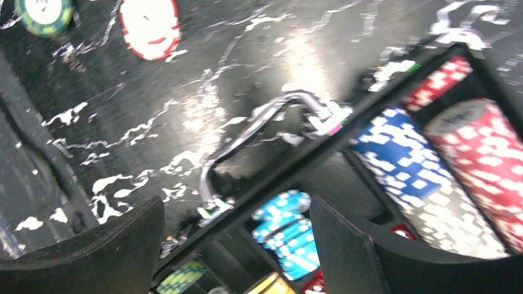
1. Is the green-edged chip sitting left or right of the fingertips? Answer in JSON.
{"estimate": "left"}
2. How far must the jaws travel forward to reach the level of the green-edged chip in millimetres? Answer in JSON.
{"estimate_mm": 143}
